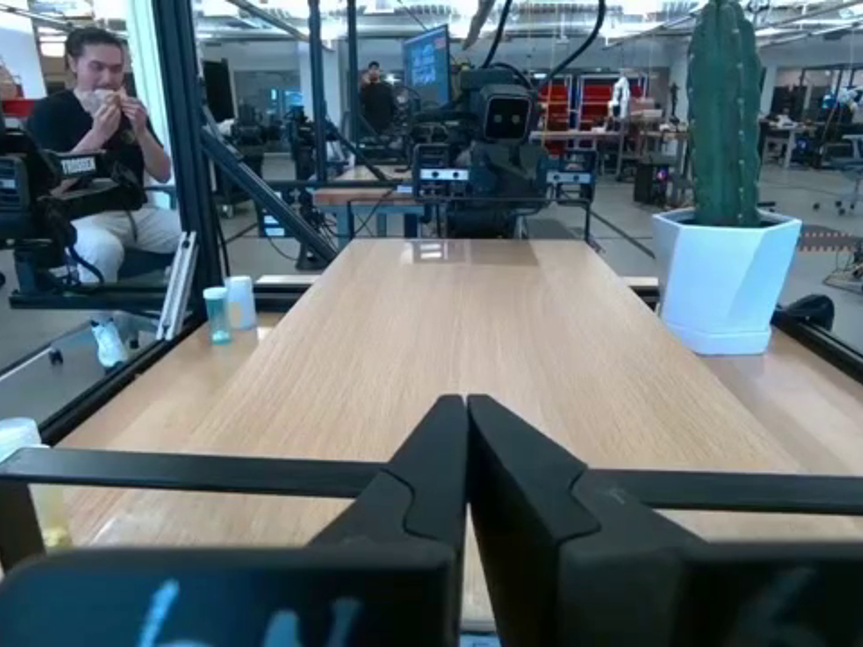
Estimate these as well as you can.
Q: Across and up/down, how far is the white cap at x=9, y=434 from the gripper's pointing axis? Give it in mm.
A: The gripper should go 271 mm to the left and 139 mm down.
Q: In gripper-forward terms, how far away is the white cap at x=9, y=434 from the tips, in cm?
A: Roughly 22.1 cm ahead of the tips.
